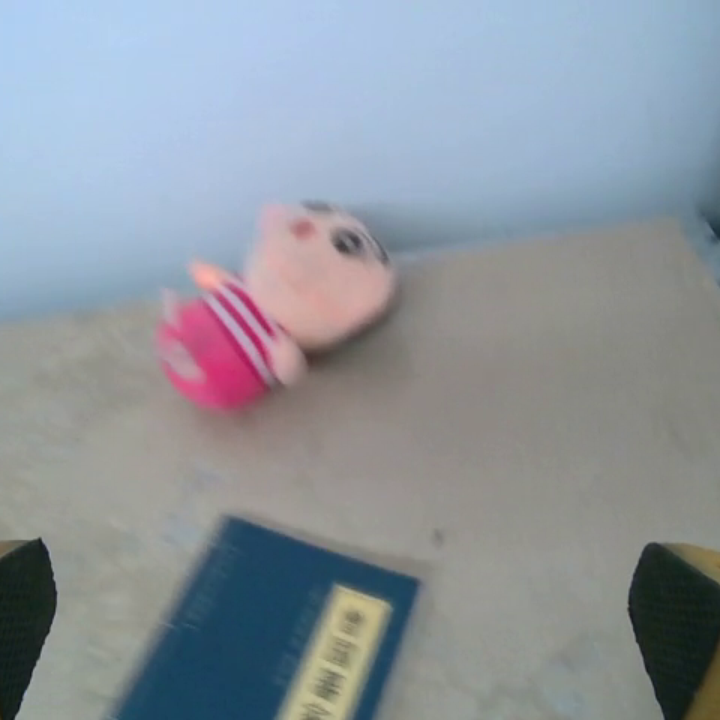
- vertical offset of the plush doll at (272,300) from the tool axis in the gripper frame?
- Down 7.3 cm
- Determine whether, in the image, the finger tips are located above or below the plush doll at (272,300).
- Below
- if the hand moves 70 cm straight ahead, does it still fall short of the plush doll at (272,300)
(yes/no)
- No
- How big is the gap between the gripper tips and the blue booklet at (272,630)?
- 24.5 cm
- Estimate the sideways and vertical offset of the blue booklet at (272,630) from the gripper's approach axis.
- Left 3.6 cm, down 19.6 cm
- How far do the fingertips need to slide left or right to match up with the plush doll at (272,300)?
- Left 4.7 cm
